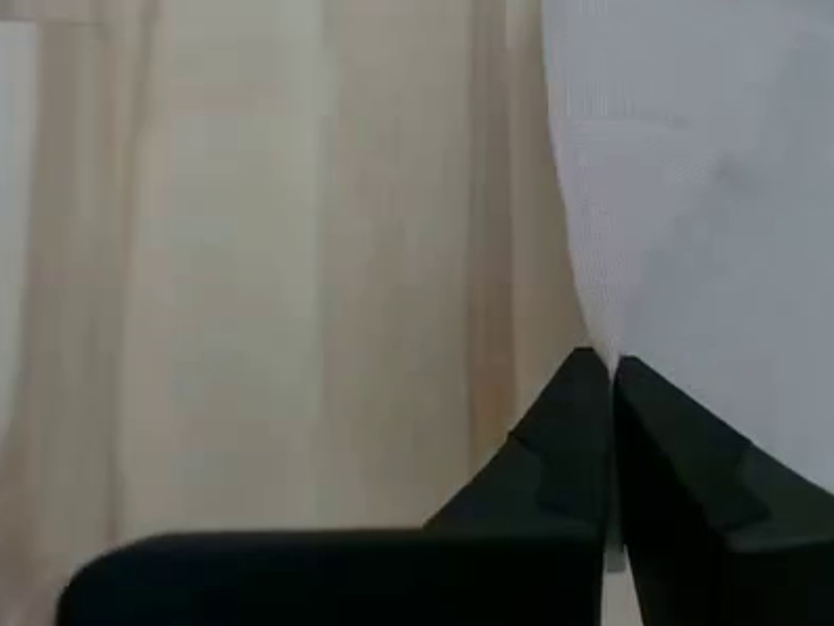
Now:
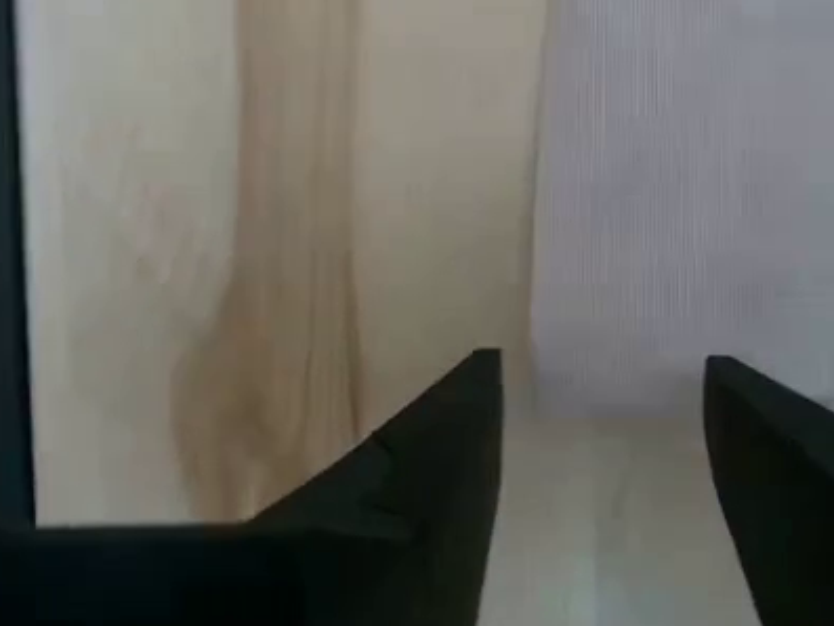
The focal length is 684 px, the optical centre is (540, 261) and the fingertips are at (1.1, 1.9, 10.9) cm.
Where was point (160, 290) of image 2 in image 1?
out of view
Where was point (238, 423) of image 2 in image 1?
[2, 570]
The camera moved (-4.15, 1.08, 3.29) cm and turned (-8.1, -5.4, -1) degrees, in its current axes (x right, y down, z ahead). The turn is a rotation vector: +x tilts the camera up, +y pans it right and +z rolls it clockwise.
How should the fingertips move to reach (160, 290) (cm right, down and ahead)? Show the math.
Match in image 1: out of view, so can't triangulate
Estimated depth ≈ 11.5 cm
Right of the camera = (x - centre x) · depth / focal length = (160 - 540) · 11.5 / 684 = -6.4 cm
Down from the camera = (y - centre y) · depth / focal length = (290 - 261) · 11.5 / 684 = 0.5 cm
From the fingertips = (right, down, depth) - fingertips = (-6.4, 0.5, 11.5) - (1.1, 1.9, 10.9) = (-7.5, -1.4, 0.6) cm
Between the fingers? no
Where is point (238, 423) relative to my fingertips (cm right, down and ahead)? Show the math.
Match in image 1: (2, 570)
Lens distortion: small
With the camera's turn undone = (2, 570) rotated by (8.1, 5.4, 1) degrees = (118, 437)
Parallax in x = 118 - 238 = -120 px
Pixels from centre = 118 - 540 = -422 px
Depth = (focal length · move right - pixels from centre · move ahead) / parallax = (684 · (-4.15) - (-422) · 3.29) / (-120) = (-2838.6 - (-1388.38)) / (-120) = -1450.22 / (-120) = 12.1 cm
Right of the camera = (x - centre x) · depth / focal length = (238 - 540) · 12.1 / 684 = -5.3 cm
Down from the camera = (y - centre y) · depth / focal length = (423 - 261) · 12.1 / 684 = 2.9 cm
From the fingertips = (right, down, depth) - fingertips = (-5.3, 2.9, 12.1) - (1.1, 1.9, 10.9) = (-6.4, 1.0, 1.2) cm
Between the fingers? no
